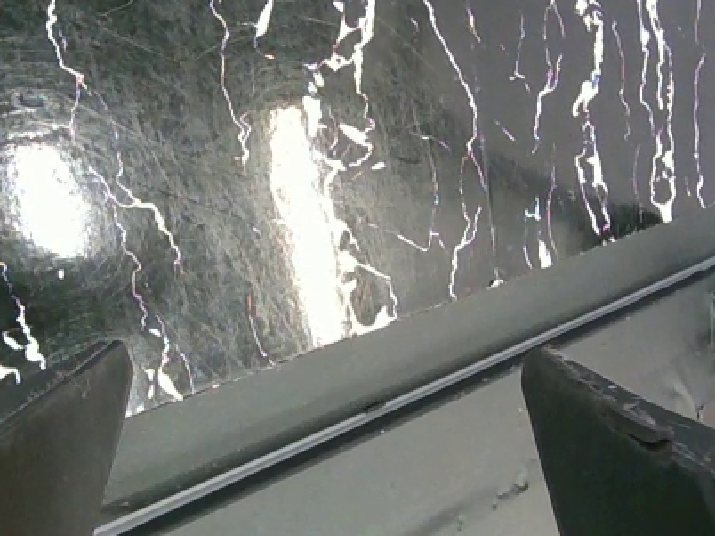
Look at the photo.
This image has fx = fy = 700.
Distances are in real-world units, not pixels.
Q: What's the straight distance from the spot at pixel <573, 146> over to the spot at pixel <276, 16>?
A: 17.0 cm
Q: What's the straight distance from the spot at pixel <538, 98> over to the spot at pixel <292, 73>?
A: 13.2 cm
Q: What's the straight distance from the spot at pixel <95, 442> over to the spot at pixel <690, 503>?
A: 9.8 cm
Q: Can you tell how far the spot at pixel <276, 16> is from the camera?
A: 24.5 cm
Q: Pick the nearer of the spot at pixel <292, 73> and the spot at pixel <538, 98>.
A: the spot at pixel <292, 73>
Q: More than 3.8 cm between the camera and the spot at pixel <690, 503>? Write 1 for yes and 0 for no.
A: 1
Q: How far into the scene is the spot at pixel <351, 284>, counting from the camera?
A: 27.3 cm
